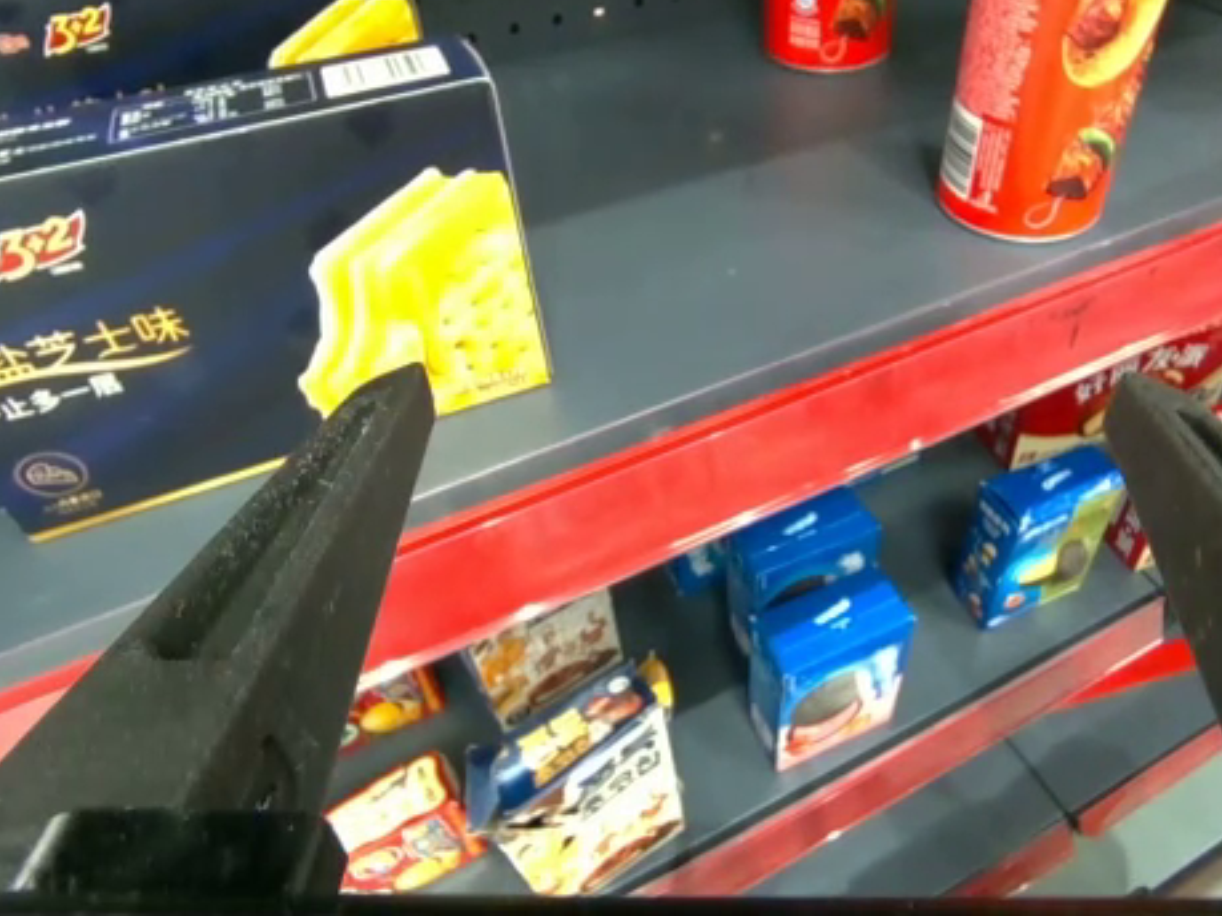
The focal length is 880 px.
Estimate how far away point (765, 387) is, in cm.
29.0
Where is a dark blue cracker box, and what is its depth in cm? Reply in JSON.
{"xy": [834, 635], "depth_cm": 52.2}
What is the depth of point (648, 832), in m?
0.528
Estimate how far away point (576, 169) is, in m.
0.385
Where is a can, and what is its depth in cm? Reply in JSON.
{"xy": [1063, 14], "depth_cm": 28.3}
